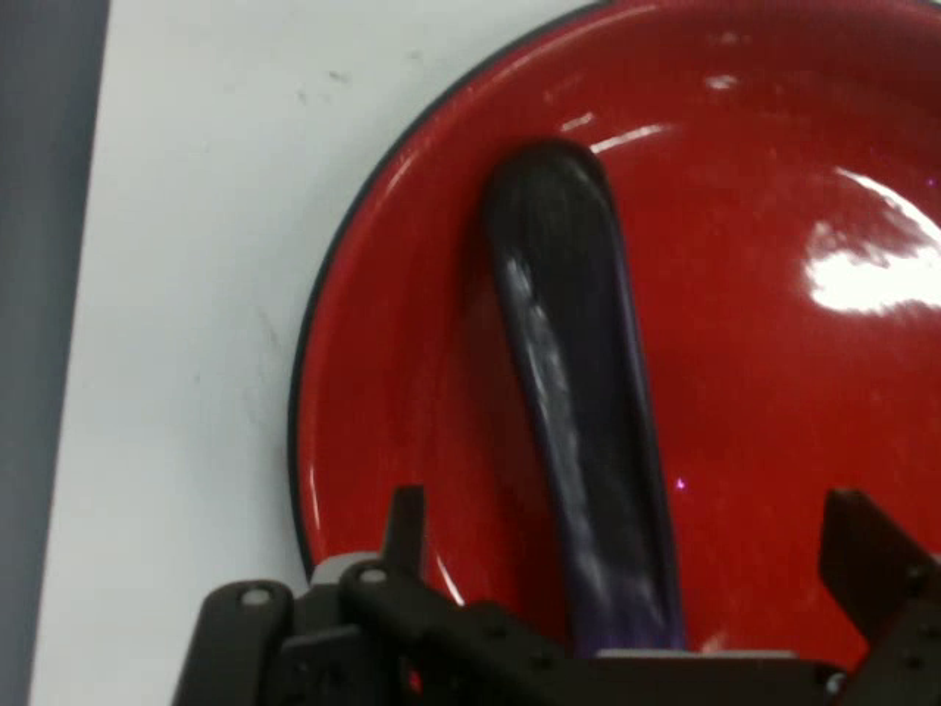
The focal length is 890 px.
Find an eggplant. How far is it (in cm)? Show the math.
Position in the image: (580, 428)
Edge pixels: (532, 412), (648, 389)
Span in the image = √((648 − 532)² + (412 − 389)²) = 118 px
True span ≈ 3.3 cm
Distance from the camera = focal length × true span ÷ span in the image = 890 × 3.3 ÷ 118 = 24.9 cm
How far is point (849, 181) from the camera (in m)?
0.265
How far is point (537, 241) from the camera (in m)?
0.253
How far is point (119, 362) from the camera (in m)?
0.285
